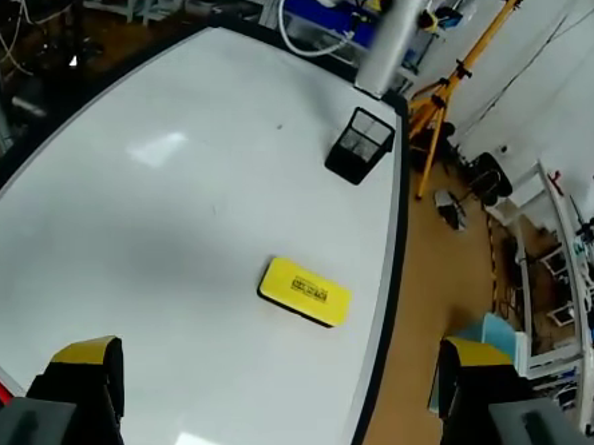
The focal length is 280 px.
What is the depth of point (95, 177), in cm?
33.1
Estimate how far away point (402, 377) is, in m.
1.136
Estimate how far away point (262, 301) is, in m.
0.326
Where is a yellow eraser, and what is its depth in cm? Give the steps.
Location: (311, 295)
Edges: (297, 312), (315, 276)
Size in pixels = √((315 - 297)² + (312 - 276)²) = 40 px
True size ≈ 4.9 cm
Depth = focal length · true size / size in pixels = 280 · 4.9 / 40 = 34.3 cm
